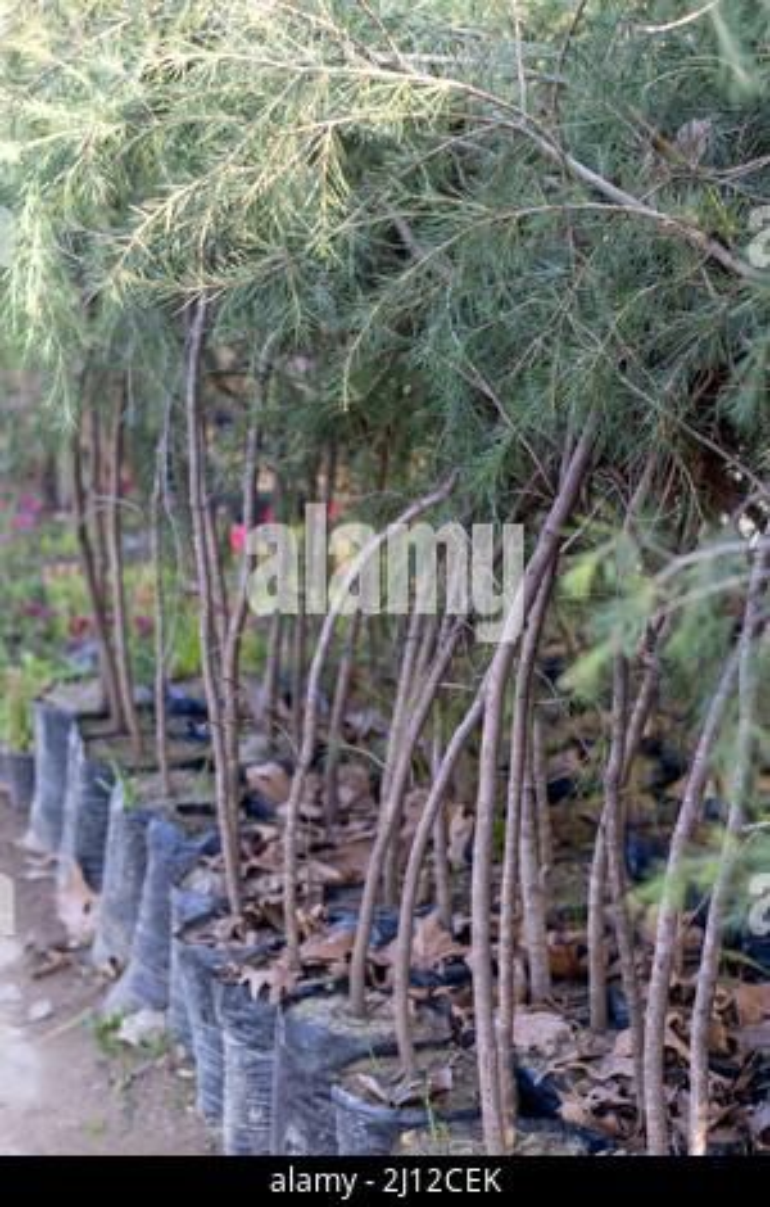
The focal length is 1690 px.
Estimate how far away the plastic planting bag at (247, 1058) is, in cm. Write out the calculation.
Edge pixels: (241, 986), (241, 1155)
Physical span ~ 35.9 cm
Apparent span = 1155 - 986 = 169 px
Depth = focal length * physical span / apparent span = 1690 * 35.9 / 169 = 359.0 cm
